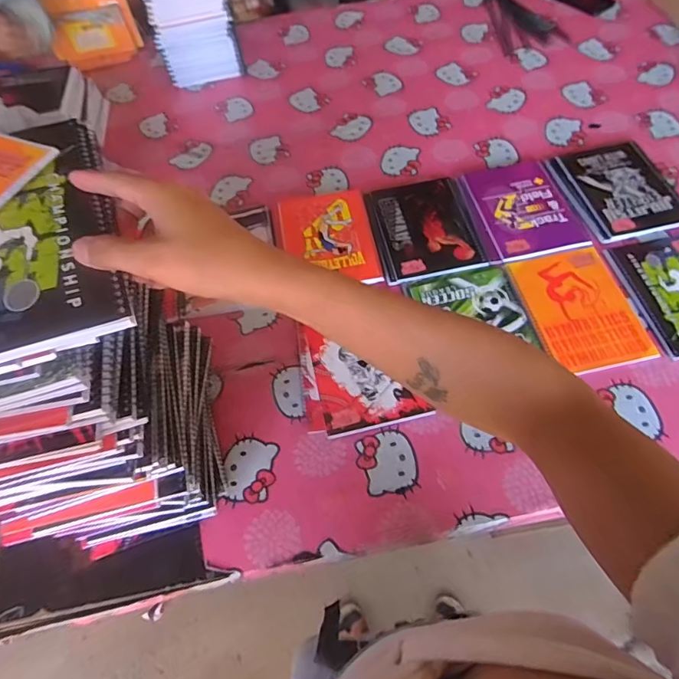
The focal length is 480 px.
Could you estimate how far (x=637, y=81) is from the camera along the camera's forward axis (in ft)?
3.150

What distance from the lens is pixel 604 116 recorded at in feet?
2.996

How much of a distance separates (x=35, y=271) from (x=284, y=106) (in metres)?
0.838

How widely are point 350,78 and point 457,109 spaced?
25.7 centimetres

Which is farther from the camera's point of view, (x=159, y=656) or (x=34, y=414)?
(x=159, y=656)

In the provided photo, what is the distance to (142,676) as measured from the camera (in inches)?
51.75

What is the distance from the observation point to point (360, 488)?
0.614 meters

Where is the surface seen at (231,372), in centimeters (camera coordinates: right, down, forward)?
(-15.6, 4.6, 70.1)

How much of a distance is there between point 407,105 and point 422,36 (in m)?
0.274

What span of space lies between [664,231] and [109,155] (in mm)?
1030

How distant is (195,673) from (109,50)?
158.8cm

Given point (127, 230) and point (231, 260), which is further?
point (127, 230)

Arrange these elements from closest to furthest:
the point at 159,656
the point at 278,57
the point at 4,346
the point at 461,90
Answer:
the point at 4,346 → the point at 461,90 → the point at 278,57 → the point at 159,656

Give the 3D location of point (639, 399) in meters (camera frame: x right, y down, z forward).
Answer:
(0.403, 0.080, 0.647)

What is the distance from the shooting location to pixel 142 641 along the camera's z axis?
134.1 cm

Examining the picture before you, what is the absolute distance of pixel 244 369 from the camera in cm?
70.4

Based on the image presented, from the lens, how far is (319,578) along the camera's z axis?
1391 mm

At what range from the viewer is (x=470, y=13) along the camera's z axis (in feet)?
3.730

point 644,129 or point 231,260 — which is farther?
point 644,129

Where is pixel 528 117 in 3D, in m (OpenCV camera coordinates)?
(0.378, -0.444, 0.934)

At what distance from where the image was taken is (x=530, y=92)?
0.964 metres

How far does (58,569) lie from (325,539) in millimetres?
324

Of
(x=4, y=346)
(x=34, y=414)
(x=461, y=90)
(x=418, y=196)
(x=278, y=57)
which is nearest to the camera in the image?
(x=4, y=346)
